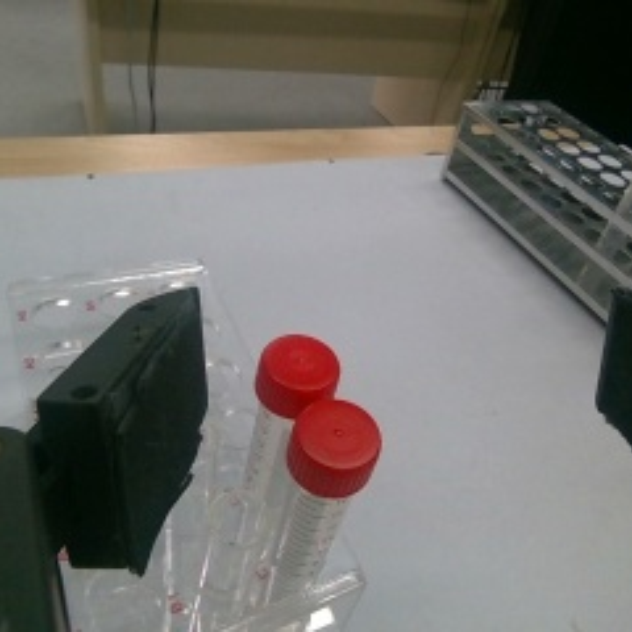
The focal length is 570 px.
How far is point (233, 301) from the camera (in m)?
0.347
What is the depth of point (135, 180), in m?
0.424
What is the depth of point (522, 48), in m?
1.494
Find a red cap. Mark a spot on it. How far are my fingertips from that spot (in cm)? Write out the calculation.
Where the fingertips would meet: at (395, 326), depth ≈ 11.2 cm
Red cap: at (335, 438), depth ≈ 13.0 cm
Ahead = object depth - fingertip depth = 13.0 - 11.2 = 1.8 cm
Right of the fingertips ≈ -1.2 cm
Down from the fingertips ≈ 2.6 cm
Distance = sqrt(ahead^2 + right^2 + down^2) = sqrt(1.8^2 + (-1.2)^2 + 2.6^2) = 3.4 cm
